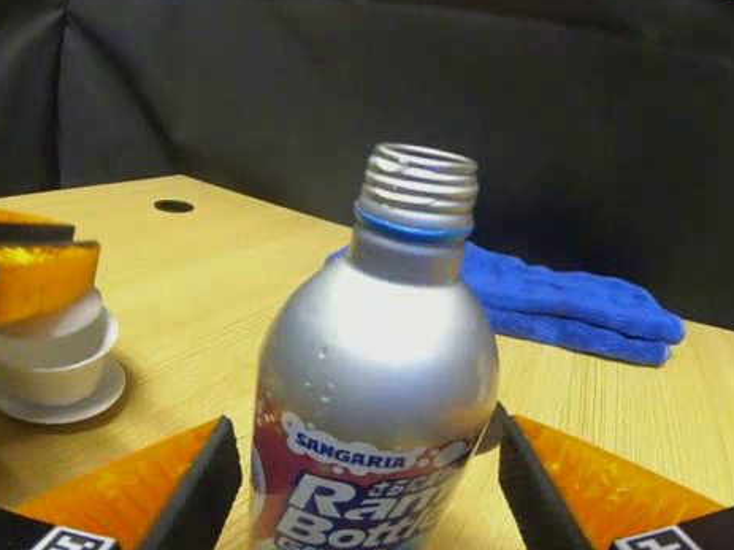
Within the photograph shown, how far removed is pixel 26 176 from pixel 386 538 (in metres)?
0.99

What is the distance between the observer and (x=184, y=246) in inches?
19.88

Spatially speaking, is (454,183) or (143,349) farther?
(143,349)

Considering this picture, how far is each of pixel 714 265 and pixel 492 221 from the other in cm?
24.7

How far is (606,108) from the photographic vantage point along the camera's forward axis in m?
0.42

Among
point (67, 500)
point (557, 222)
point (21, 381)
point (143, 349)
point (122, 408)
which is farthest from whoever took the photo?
point (557, 222)

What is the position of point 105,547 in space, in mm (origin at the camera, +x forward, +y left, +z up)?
(75, 49, -61)

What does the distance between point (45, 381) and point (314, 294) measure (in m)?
0.18

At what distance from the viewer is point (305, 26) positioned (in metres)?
0.55

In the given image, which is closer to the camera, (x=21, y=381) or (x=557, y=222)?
(x=21, y=381)

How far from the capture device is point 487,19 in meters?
0.44

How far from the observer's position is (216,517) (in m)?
0.12

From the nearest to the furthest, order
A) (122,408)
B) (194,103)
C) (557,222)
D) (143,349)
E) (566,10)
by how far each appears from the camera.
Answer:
1. (122,408)
2. (143,349)
3. (566,10)
4. (557,222)
5. (194,103)

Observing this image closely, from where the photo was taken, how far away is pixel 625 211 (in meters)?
0.46

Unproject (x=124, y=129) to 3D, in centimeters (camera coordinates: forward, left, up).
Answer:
(76.8, 41.7, 27.0)

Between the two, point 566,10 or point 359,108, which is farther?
point 359,108

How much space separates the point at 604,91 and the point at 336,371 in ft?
1.46

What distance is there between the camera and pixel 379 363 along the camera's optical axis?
0.325 ft

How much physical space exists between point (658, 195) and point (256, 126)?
504 millimetres

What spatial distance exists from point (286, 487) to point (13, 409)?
183mm

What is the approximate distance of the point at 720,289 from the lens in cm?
44.2

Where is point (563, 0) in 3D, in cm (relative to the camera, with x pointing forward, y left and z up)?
(39.1, -18.9, 28.8)

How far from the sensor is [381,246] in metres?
0.10
